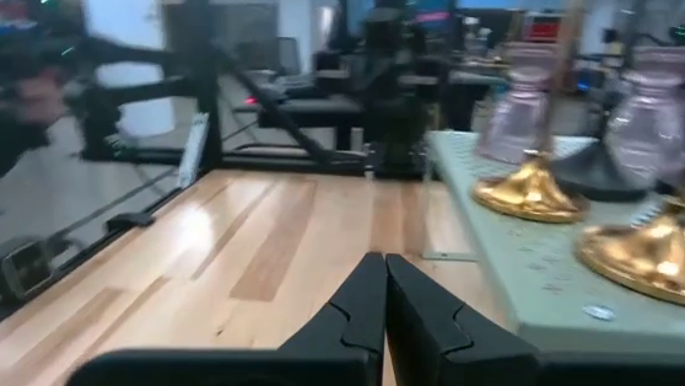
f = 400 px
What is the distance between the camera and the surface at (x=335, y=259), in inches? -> The estimated depth of the surface at (x=335, y=259) from the camera is 18.7 inches.
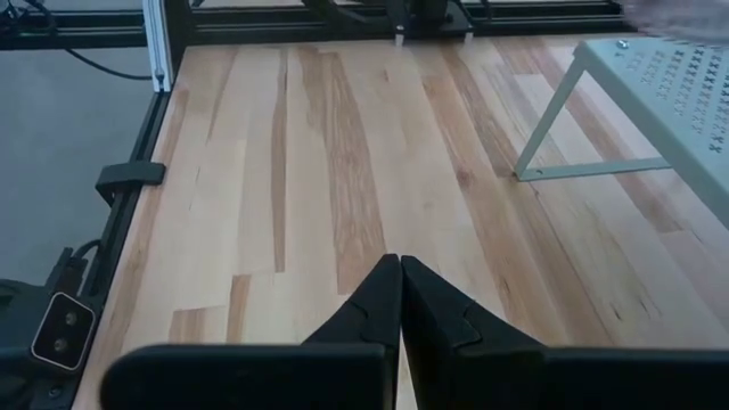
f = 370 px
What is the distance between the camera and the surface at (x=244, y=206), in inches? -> The estimated depth of the surface at (x=244, y=206) from the camera is 14.2 inches.
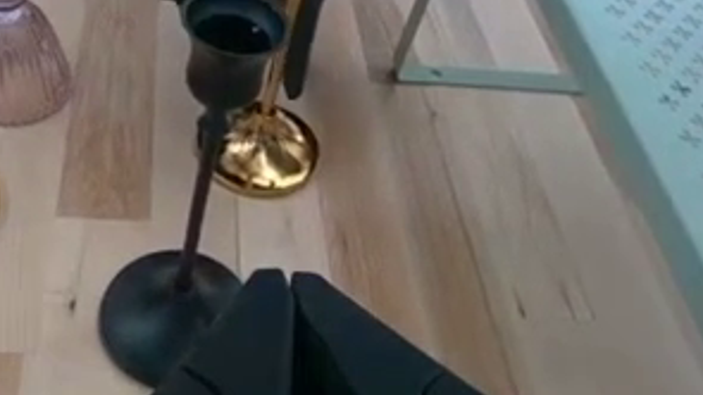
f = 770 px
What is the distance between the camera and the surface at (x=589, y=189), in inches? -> The estimated depth of the surface at (x=589, y=189) from the camera is 18.4 inches.
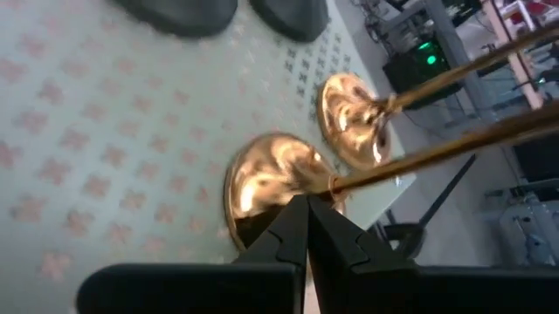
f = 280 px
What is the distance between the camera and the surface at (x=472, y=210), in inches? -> The estimated depth of the surface at (x=472, y=210) from the camera is 112.0 inches.
